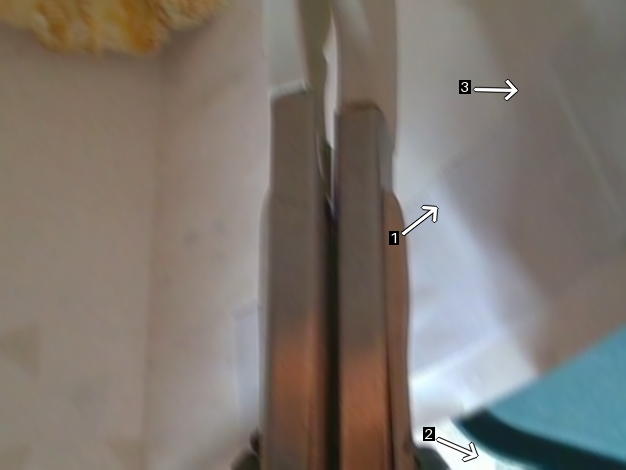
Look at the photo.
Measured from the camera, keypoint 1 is 0.227 m away.
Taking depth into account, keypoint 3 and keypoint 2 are 0.152 m apart.
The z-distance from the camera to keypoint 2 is 0.246 m.
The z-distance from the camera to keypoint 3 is 0.203 m.
